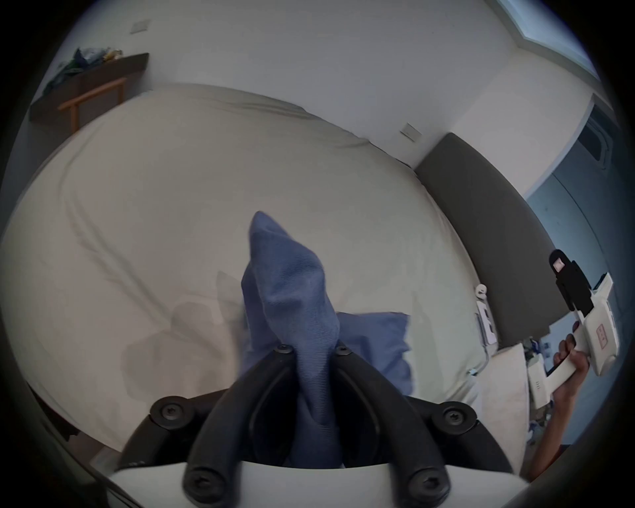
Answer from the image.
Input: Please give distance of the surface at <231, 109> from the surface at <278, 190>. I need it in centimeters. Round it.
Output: about 57 centimeters
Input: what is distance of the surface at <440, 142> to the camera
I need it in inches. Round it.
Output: about 45 inches
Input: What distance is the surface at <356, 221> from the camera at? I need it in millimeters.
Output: about 495 millimeters
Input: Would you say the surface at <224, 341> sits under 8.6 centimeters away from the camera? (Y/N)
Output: N
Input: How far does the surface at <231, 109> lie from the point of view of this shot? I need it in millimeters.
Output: about 591 millimeters
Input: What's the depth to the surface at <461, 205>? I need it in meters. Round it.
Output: about 0.97 meters
